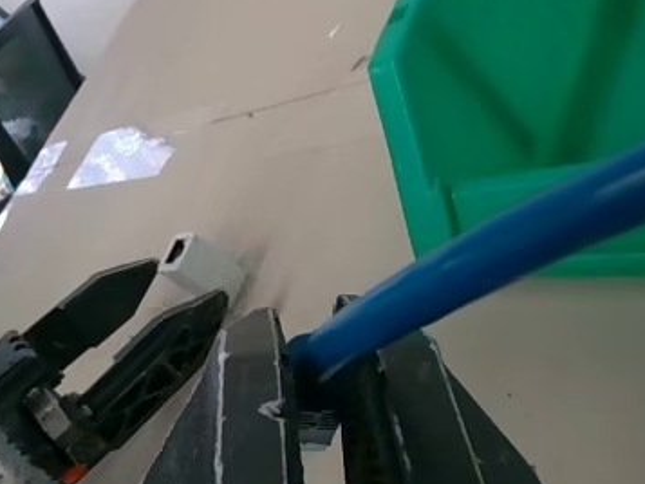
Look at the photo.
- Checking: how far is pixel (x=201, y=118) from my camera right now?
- ~44.2 cm
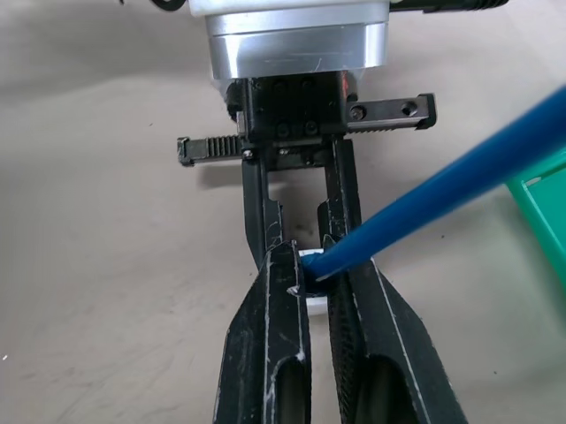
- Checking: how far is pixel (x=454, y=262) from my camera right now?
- ~15.0 cm
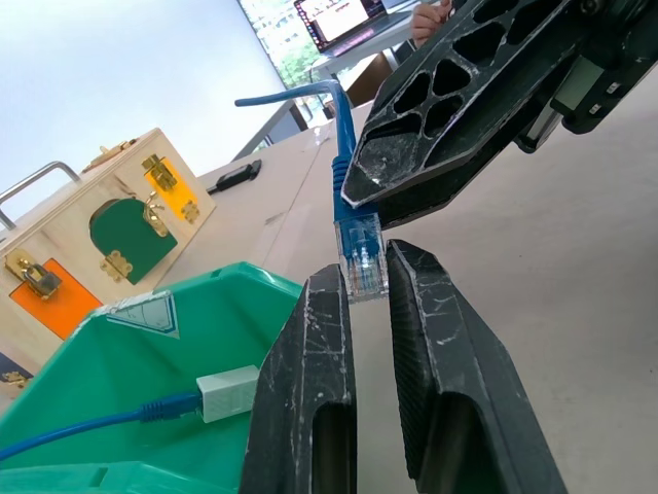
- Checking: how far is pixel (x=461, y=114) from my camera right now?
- ~8.8 cm
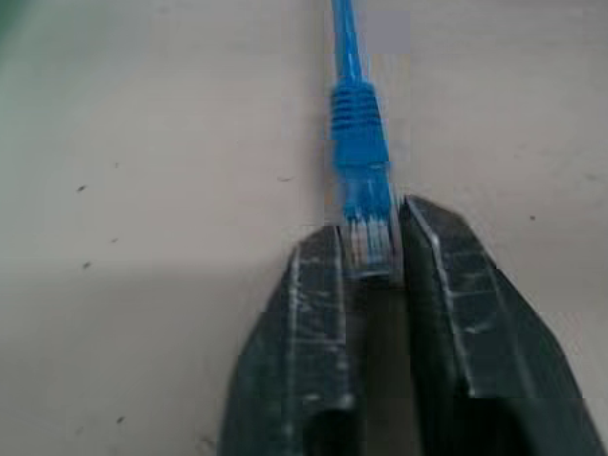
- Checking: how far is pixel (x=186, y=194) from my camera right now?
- ~11.1 cm
